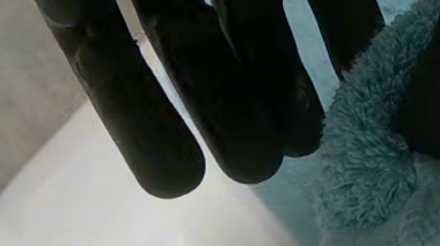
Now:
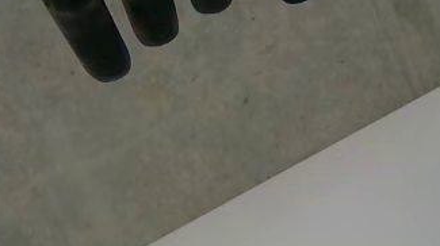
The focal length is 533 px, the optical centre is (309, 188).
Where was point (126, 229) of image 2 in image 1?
[51, 94]
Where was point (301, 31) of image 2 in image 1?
out of view
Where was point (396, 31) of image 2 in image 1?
out of view
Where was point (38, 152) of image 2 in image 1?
out of view
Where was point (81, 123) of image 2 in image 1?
out of view
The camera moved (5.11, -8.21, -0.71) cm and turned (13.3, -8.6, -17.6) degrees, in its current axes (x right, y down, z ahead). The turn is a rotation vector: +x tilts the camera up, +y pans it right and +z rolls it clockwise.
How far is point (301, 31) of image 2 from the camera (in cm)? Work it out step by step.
Same point in image 1: out of view, so can't triangulate
Depth ≈ 64.7 cm
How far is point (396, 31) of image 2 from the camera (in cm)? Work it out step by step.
Same point in image 1: out of view, so can't triangulate
Depth ≈ 67.3 cm
